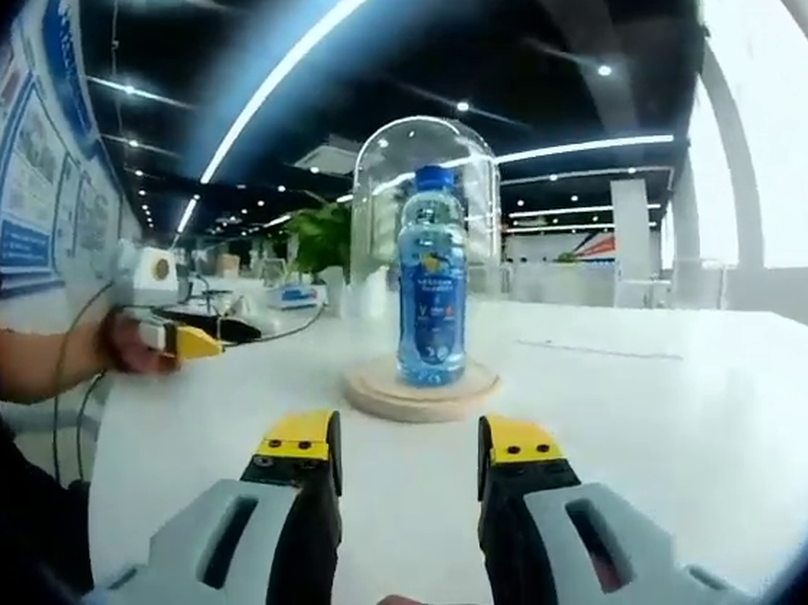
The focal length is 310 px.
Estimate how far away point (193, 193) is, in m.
4.266
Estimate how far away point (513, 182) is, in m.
4.846
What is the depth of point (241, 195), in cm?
466.8
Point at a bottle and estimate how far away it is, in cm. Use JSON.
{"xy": [432, 236], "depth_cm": 26.6}
